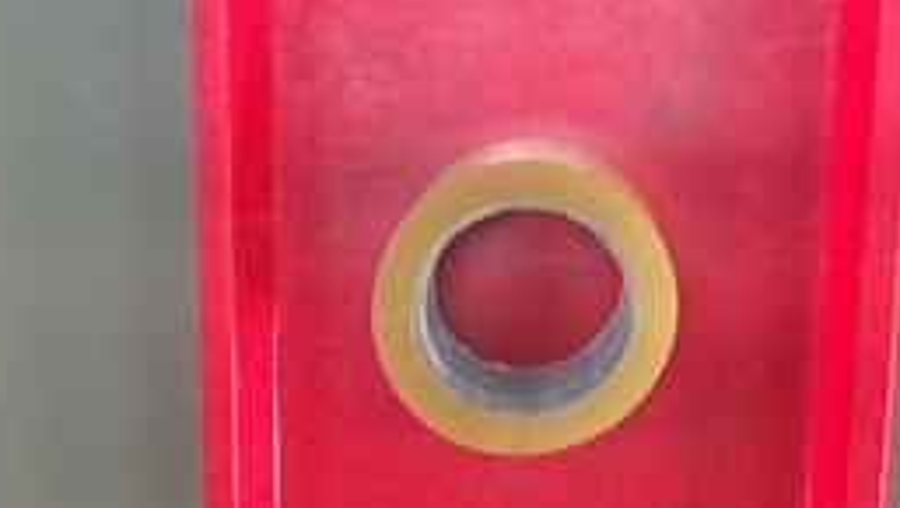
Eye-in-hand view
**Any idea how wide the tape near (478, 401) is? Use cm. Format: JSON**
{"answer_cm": 11.1}

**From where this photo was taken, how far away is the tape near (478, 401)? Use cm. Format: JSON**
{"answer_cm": 50.8}

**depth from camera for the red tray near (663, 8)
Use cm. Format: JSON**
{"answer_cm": 52.1}

